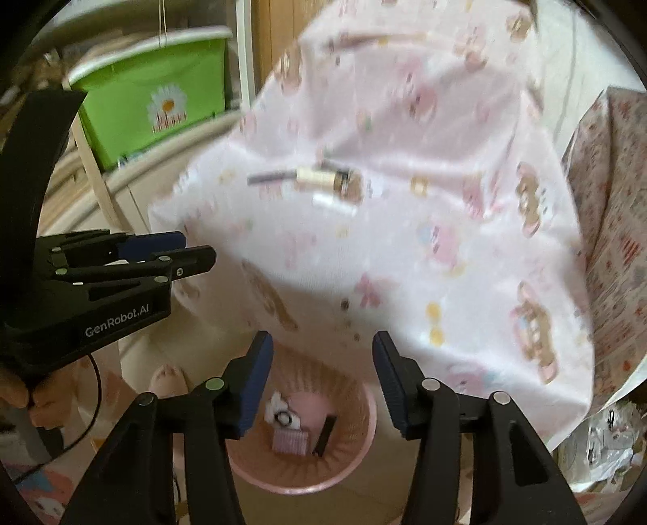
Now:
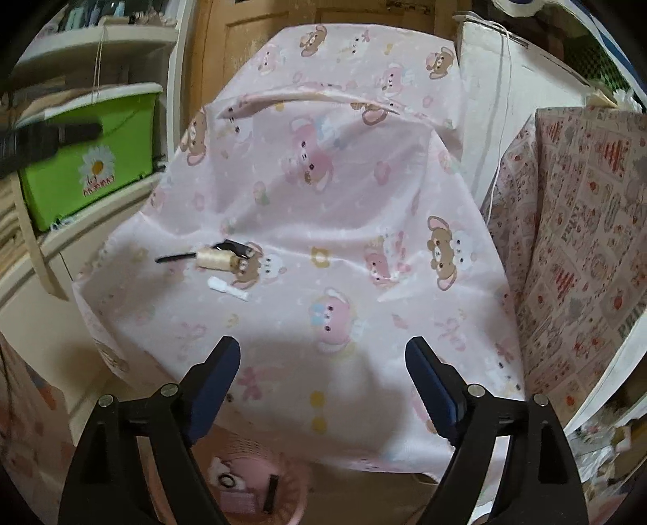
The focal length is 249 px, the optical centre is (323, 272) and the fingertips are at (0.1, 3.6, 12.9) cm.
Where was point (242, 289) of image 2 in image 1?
[350, 206]
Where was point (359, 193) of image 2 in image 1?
[460, 130]
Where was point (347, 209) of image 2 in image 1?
[448, 144]
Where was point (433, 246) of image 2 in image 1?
[521, 192]
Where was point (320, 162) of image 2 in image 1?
[425, 96]
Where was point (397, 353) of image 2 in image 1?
[498, 279]
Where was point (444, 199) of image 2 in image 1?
[531, 149]
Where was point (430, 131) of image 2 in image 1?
[520, 85]
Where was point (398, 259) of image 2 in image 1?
[492, 197]
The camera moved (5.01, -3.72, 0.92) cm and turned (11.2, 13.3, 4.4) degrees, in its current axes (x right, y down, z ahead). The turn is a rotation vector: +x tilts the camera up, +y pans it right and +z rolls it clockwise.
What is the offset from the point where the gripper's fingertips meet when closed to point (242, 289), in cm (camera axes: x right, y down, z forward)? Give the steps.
Same point in image 1: (350, 206)
Lens distortion: small
Without the rotation = (350, 206) rotated by (-11.2, -13.3, -4.4) degrees = (289, 257)
Disparity in x = 289 - 242 = 47 px
Pixels from centre = 289 - 323 = -34 px
Depth = (focal length · move right - pixels from centre · move ahead) / disparity = (249 · 5.01 - (-34) · 0.92) / 47 = (1247.49 - (-31.28)) / 47 = 1278.77 / 47 = 27.2 cm
Right of the camera ≈ -9.1 cm
Down from the camera ≈ 1.9 cm
From the fingertips = (right, down, depth) - fingertips = (-9.1, 1.9, 27.2) - (0.1, 3.6, 12.9) = (-9.2, -1.7, 14.3) cm
Would closing now pinch that exact spot? no
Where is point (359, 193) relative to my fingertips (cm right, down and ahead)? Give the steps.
Same point in image 1: (460, 130)
Lens distortion: too large to triangulate
Depth by eye ≈ 27.1 cm
Right of the camera ≈ 4.1 cm
Down from the camera ≈ -9.0 cm
From the fingertips = (right, down, depth) - fingertips = (4.1, -9.0, 27.1) - (0.1, 3.6, 12.9) = (4.0, -12.6, 14.2) cm
Would closing now pinch that exact spot? no
